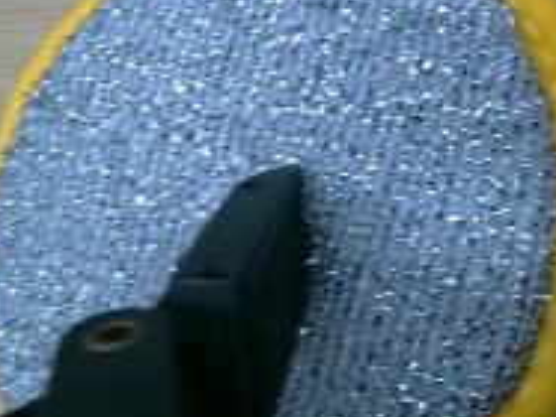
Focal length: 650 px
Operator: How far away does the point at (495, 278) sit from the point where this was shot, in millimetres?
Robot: 87 mm
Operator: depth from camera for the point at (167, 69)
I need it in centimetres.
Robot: 11.7 cm
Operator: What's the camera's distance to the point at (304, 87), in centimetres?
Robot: 10.5 cm
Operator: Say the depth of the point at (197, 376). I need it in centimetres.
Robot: 7.1 cm
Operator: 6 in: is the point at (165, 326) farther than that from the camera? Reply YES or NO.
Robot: NO
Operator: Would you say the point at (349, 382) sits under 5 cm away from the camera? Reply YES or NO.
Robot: NO
